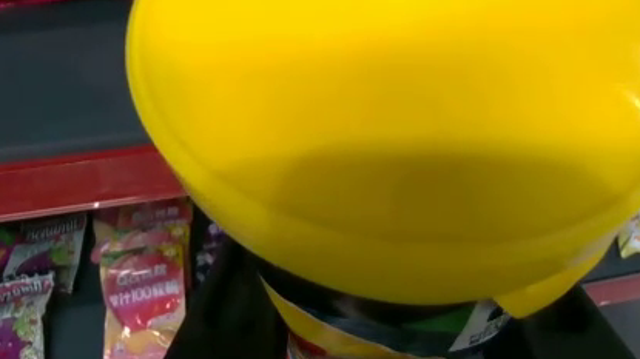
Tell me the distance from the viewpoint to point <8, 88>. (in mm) 374
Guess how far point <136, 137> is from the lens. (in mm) 328
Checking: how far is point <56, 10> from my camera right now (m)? 0.438
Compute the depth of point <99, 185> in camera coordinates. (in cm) 33.0
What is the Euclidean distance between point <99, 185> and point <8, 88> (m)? 0.117
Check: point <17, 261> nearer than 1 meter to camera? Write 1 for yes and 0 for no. 1
